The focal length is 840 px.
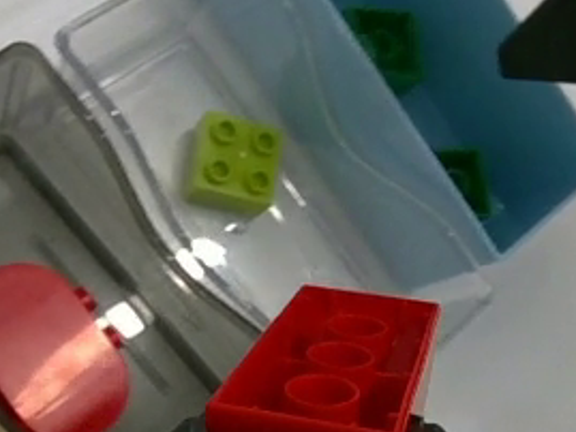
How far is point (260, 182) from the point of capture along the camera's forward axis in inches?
13.25

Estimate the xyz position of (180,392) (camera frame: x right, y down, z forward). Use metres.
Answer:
(-0.041, 0.069, 0.322)

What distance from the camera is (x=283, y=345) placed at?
163 millimetres

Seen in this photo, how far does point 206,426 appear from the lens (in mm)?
137

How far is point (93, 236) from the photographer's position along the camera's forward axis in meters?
0.326

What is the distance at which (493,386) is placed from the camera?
0.375m

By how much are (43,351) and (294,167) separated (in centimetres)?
13.8

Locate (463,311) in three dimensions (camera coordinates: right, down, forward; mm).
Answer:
(81, 44, 378)

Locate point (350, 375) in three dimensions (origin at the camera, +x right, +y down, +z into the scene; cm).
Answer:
(1.1, 2.9, 14.9)

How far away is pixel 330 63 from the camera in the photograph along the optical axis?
0.321 meters

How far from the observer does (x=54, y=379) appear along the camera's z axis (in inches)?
10.77

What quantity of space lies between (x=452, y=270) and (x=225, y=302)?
0.094 metres

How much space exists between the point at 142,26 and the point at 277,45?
0.057 meters

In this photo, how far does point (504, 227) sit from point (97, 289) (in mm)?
168

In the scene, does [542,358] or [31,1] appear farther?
[542,358]

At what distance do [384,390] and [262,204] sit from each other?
0.638 ft

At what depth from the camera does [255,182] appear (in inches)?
13.21

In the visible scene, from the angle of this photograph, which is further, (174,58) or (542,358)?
(542,358)

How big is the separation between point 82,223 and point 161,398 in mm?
73

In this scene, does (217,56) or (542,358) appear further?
(542,358)

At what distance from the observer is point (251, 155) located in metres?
0.337
